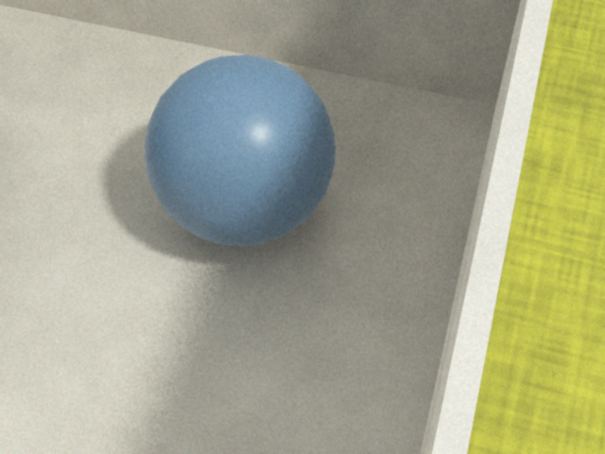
Could you estimate how far the ball at pixel (240, 150) is from the camera? Answer in cm. Round it. Spell it out.
thirty-five centimetres
Of the spot at pixel (599, 30) and the spot at pixel (408, 336), which one is farther from the camera?
the spot at pixel (599, 30)
What is the distance between the camera and the spot at pixel (422, 374)? Answer in cm. Round it. Spell it out.
thirty-seven centimetres
In this image, is the spot at pixel (316, 452) over 16 centimetres away from the camera? (Y/N)
Y
